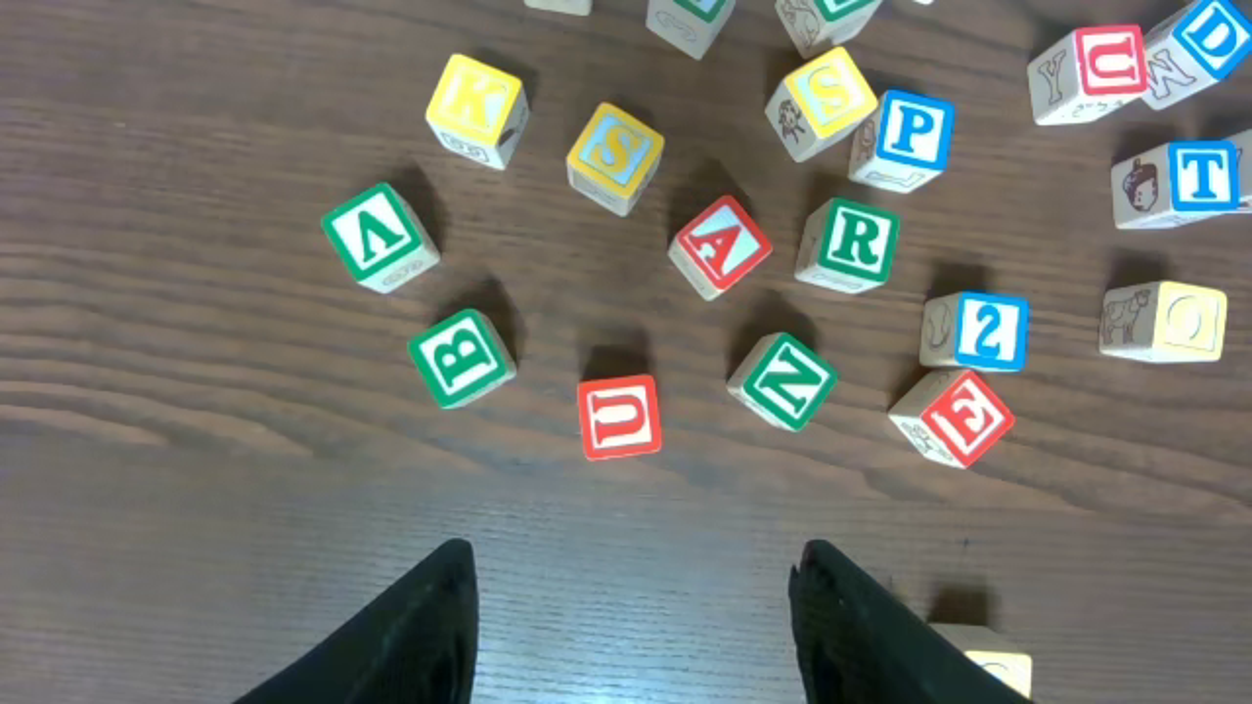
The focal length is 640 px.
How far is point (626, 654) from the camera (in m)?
0.27
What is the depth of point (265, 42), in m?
0.28
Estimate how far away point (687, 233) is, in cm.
25.3
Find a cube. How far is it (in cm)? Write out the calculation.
Position in the image: (720, 247)
Endpoints: (695, 219), (742, 277)
Span in the image = √((742 − 695)² + (277 − 219)²) = 75 px
Physical span ≈ 3.0 cm
Distance from the camera = focal length × physical span ÷ span in the image = 640 × 3.0 ÷ 75 = 25.6 cm
